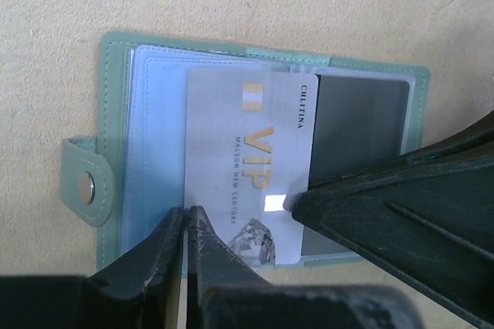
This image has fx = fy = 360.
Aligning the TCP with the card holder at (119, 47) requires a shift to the left.
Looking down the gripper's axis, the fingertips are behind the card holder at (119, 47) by 0.043 m.
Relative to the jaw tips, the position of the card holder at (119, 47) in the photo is higher.
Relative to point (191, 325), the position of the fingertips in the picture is higher.
